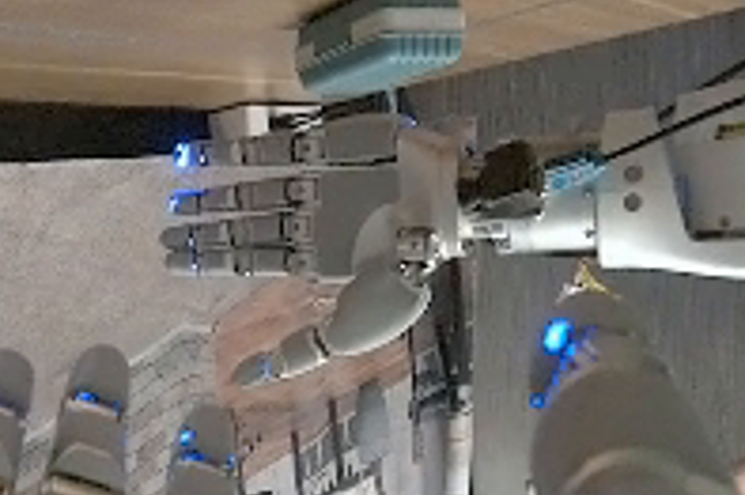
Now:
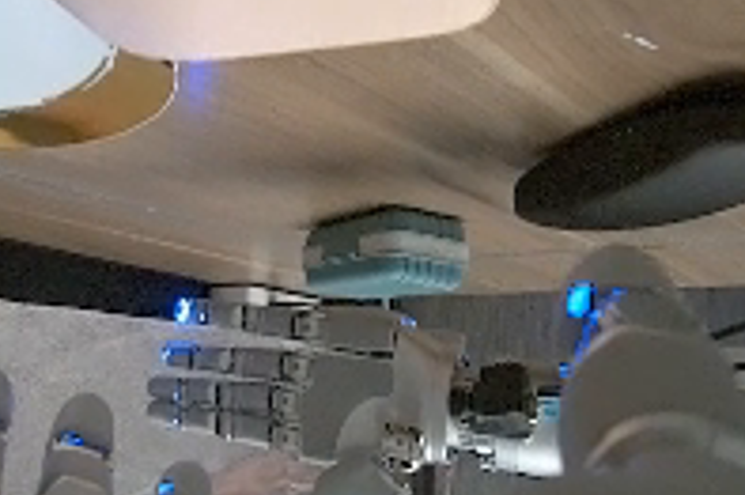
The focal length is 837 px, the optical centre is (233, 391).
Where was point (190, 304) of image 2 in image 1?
[189, 147]
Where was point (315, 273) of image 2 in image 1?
[311, 74]
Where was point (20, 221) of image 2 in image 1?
[4, 77]
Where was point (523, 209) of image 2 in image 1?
out of view
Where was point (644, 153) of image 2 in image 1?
out of view
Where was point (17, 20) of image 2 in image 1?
out of view
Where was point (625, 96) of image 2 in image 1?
out of view
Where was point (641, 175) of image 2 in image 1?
out of view
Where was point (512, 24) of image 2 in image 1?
out of view
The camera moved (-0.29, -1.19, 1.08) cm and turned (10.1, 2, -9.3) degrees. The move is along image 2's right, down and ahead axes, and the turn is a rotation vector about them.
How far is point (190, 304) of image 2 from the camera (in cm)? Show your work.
In image 1: (189, 147)
Lens distortion: small, but non-square pixels can throw off triangulation
Depth ~ 98.3 cm
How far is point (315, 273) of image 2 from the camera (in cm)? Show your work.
In image 1: (311, 74)
Lens distortion: small, but non-square pixels can throw off triangulation
Depth ~ 64.8 cm
